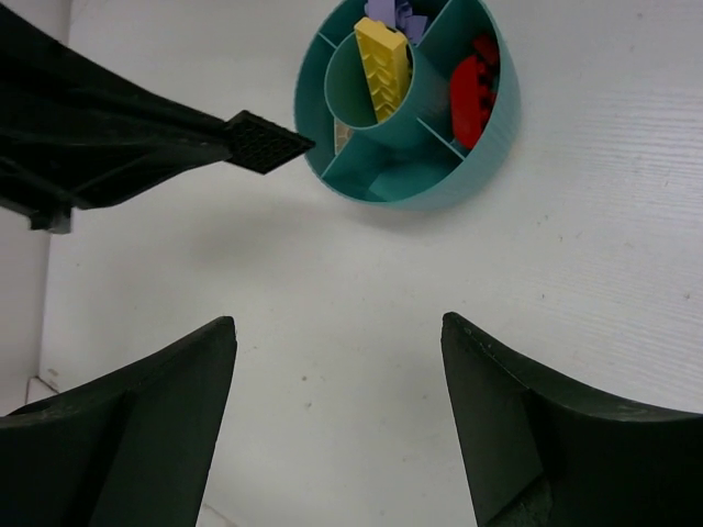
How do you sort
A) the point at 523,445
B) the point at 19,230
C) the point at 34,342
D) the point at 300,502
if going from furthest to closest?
the point at 34,342 > the point at 19,230 > the point at 300,502 > the point at 523,445

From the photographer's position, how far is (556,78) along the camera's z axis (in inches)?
12.34

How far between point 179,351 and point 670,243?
0.310 metres

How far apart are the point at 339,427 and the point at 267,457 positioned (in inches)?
4.23

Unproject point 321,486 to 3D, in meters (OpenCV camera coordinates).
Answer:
(-0.033, 0.222, 0.435)

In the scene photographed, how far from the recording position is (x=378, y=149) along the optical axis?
12.77 inches

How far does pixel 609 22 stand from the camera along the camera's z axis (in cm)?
29.6

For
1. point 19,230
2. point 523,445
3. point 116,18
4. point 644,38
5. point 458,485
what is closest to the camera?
point 523,445

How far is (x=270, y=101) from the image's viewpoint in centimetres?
45.0

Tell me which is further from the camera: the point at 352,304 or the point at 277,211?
the point at 277,211

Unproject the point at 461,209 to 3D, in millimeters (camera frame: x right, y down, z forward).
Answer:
(88, -47, 353)

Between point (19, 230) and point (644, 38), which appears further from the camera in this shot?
point (19, 230)

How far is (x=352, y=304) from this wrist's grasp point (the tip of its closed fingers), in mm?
261

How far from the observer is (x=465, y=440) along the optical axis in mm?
120

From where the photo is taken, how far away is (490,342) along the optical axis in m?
0.113

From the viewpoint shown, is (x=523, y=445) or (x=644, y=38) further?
(x=644, y=38)

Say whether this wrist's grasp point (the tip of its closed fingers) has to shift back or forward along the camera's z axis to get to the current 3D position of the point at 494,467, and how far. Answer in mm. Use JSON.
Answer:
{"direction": "back", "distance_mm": 55}

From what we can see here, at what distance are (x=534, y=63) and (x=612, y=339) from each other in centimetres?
20.9

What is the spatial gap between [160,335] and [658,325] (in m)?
0.528

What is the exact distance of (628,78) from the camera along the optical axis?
0.955 feet

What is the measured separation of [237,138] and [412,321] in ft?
0.719

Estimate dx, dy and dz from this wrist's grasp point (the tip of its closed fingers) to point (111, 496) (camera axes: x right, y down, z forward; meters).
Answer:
(-0.036, 0.020, -0.076)

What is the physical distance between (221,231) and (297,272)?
0.117 metres

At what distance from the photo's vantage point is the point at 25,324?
706 mm

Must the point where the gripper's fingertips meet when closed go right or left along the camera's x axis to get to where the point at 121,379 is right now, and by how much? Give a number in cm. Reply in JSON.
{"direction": "left", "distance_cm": 4.4}

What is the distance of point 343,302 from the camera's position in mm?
414

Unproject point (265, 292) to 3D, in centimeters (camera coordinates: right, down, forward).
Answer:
(-9.4, 2.8, 46.3)
